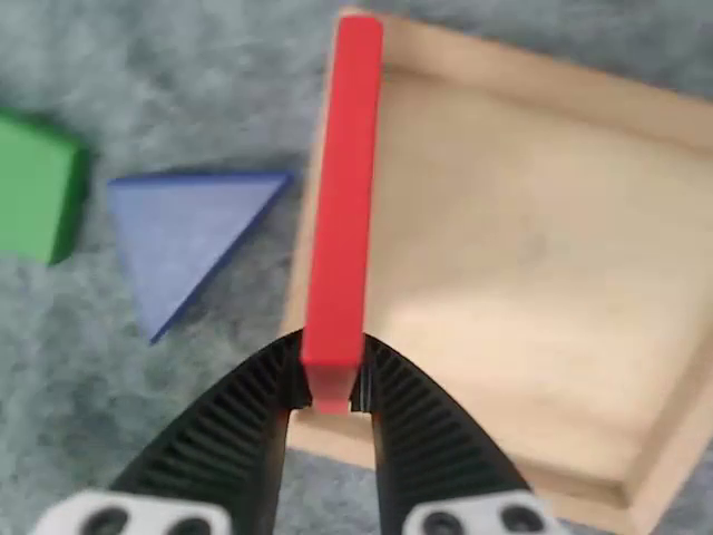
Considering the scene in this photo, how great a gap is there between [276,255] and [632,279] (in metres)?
0.097

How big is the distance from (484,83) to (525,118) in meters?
0.015

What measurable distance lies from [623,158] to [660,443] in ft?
0.292

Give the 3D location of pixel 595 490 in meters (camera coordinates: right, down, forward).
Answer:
(0.077, 0.073, 0.161)

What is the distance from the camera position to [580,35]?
119 mm

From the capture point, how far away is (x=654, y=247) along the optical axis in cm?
13.2

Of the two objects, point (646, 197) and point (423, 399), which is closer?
point (423, 399)

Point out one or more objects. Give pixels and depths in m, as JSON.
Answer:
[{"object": "dark blue triangle", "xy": [184, 229], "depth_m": 0.137}, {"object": "green square", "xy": [39, 184], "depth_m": 0.138}, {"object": "square wooden tray", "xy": [524, 256], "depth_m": 0.136}]

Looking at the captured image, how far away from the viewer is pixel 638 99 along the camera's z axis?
118 mm

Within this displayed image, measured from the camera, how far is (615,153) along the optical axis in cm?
12.5

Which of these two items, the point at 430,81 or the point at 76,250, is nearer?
the point at 430,81

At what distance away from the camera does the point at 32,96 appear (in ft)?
0.448

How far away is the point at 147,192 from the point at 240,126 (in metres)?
0.030

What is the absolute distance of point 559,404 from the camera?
0.498 feet

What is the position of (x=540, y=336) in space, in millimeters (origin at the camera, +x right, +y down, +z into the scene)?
(54, 21, 144)

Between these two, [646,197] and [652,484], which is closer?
[646,197]

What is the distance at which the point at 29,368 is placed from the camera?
0.554 ft

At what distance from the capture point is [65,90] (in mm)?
135
